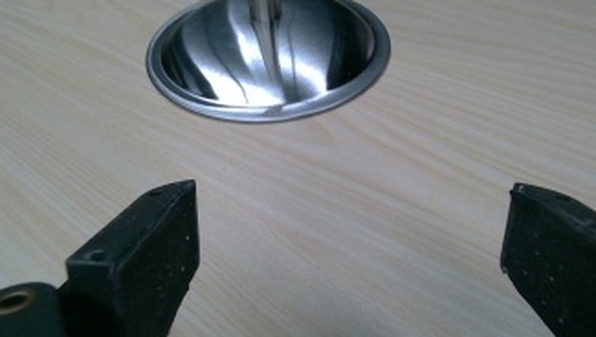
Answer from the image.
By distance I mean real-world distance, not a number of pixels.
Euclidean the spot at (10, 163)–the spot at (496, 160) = 9 inches
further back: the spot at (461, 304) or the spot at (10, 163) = the spot at (10, 163)
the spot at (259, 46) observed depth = 9 inches
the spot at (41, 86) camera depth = 9 inches
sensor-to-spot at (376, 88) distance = 8 inches
